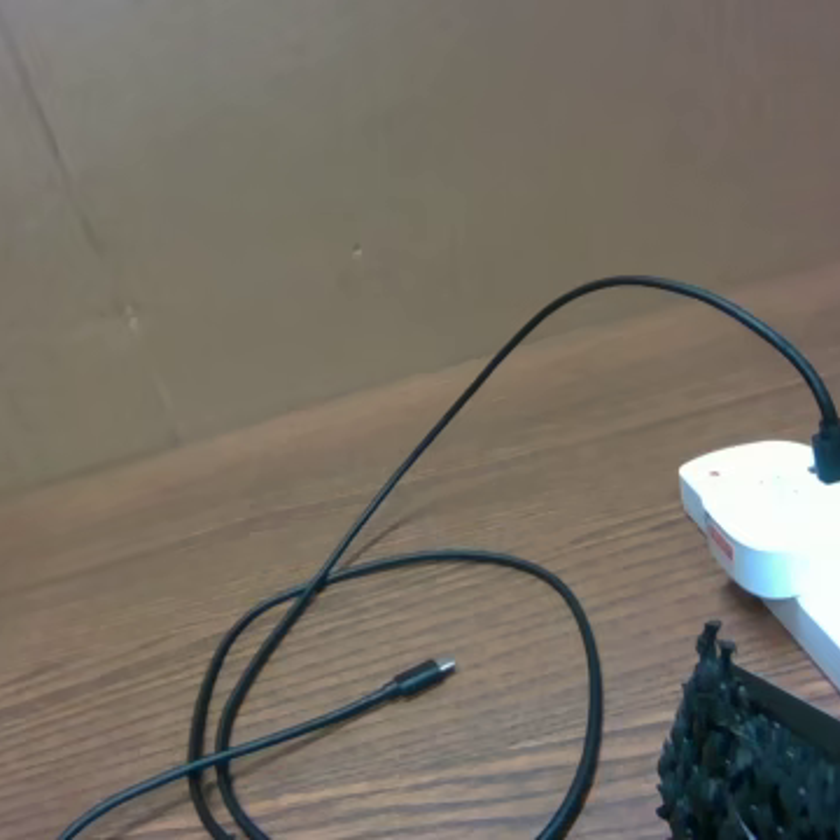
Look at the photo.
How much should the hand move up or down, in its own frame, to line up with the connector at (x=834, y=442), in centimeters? down: 5.2
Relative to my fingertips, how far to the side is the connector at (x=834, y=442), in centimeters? right: 18.9
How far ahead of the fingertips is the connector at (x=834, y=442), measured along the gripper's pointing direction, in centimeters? 17.7
